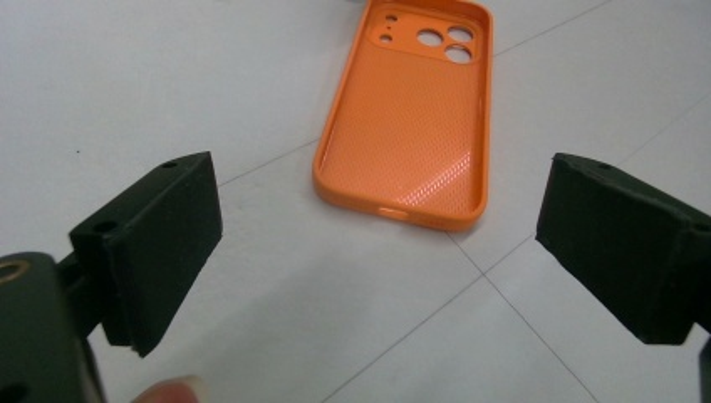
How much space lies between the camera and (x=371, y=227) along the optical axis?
0.151m

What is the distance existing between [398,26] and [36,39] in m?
0.198

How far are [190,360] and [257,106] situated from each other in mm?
117

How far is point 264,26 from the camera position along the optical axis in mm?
214

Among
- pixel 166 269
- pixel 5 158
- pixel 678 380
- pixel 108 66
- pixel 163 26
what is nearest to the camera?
pixel 166 269

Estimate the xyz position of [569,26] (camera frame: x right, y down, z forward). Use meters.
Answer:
(0.144, -0.119, 0.244)

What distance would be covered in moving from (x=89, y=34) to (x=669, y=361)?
307 millimetres

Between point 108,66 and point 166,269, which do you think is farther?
point 108,66

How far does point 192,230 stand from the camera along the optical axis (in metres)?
0.079

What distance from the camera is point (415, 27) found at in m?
0.221

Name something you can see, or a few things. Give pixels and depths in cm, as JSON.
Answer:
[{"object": "case", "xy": [411, 126], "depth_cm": 18.0}]

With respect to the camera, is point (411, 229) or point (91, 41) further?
point (91, 41)

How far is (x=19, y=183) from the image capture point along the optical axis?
0.481ft

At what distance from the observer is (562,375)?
0.127m

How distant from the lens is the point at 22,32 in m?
0.192

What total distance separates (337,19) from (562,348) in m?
0.209

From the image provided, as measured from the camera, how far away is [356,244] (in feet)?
0.481

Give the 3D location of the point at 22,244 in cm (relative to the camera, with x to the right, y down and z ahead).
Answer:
(-12.3, 1.6, 13.4)
